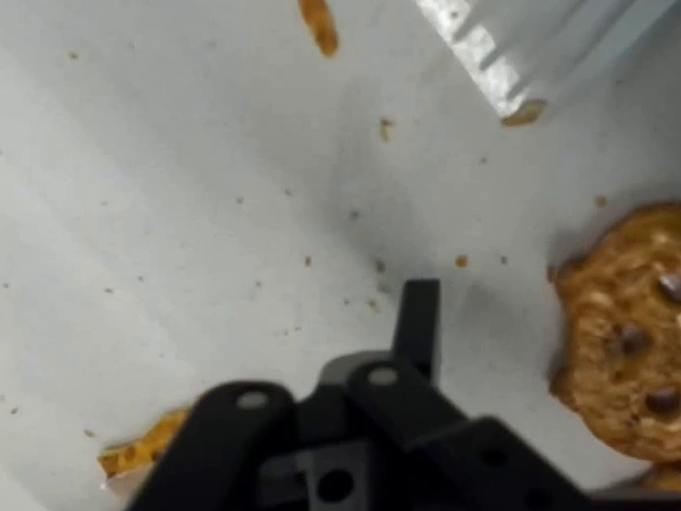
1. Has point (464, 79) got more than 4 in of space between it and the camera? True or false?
true
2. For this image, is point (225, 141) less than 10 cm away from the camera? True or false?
false
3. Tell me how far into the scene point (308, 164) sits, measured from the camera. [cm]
16.6
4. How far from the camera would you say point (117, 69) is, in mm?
169
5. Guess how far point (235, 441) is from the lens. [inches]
4.2
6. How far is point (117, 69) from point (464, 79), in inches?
2.8
